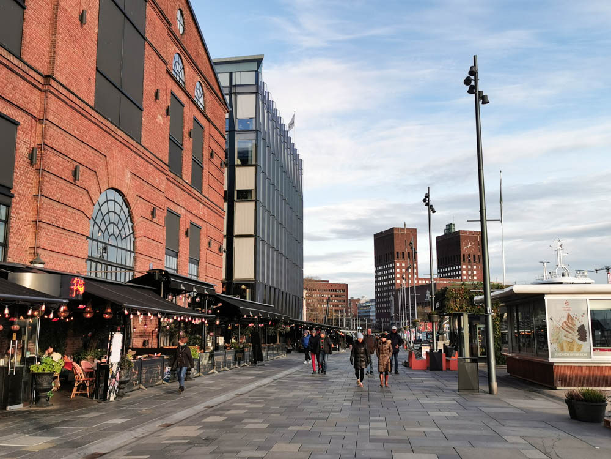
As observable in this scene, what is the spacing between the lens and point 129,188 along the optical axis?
22.3 metres

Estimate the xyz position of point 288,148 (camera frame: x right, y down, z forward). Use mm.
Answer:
(-2017, -9379, 64938)

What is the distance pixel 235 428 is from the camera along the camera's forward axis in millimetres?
10703

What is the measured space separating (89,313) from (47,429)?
227 inches

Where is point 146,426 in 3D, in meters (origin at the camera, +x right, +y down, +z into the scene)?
(-3.09, 3.82, 10.91)

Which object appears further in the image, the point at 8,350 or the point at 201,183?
the point at 201,183

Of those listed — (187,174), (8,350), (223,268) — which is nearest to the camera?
(8,350)

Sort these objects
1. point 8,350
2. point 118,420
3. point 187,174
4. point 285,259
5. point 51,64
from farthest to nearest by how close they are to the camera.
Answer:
point 285,259
point 187,174
point 51,64
point 8,350
point 118,420

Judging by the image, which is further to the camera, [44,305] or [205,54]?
[205,54]

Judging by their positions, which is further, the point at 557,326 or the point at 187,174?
the point at 187,174

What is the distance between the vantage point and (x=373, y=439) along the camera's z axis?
30.9ft

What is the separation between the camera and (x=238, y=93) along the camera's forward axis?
4978 cm

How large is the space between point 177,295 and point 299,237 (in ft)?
147

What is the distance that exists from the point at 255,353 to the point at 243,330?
335 inches

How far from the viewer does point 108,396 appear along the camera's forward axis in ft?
47.6

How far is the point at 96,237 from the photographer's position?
779 inches

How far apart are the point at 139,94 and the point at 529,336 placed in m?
17.6

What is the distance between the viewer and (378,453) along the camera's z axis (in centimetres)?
832

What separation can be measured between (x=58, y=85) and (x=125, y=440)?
11.8 metres

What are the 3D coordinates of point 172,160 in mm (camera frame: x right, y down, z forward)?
(-6565, -3426, 27688)

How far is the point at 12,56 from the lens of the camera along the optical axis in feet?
50.0

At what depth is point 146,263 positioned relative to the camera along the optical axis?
2392cm

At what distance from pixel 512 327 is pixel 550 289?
15.2 ft
